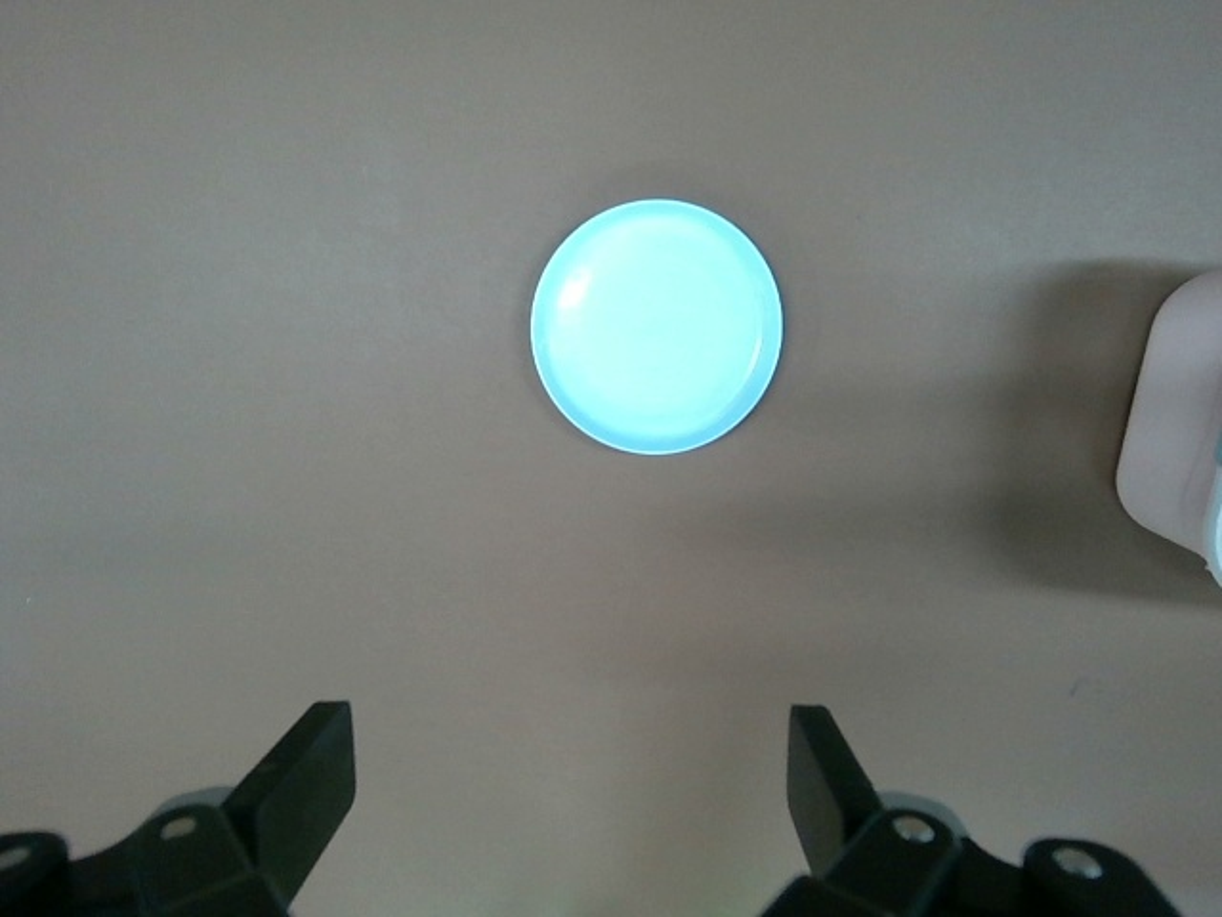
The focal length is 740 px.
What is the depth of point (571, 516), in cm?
59.6
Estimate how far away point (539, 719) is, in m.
0.629
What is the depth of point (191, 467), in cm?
60.0
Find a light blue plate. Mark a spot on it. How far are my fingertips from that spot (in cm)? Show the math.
Where the fingertips would meet: pixel (570, 746), depth ≈ 16.4 cm
Light blue plate: pixel (655, 319), depth ≈ 56.1 cm
Forward = object depth - fingertip depth = 56.1 - 16.4 = 39.7 cm
Right of the fingertips ≈ 4.0 cm
Down from the fingertips ≈ -17.3 cm
Distance = sqrt(forward^2 + right^2 + down^2) = sqrt(39.7^2 + 4.0^2 + (-17.3)^2) = 43.5 cm
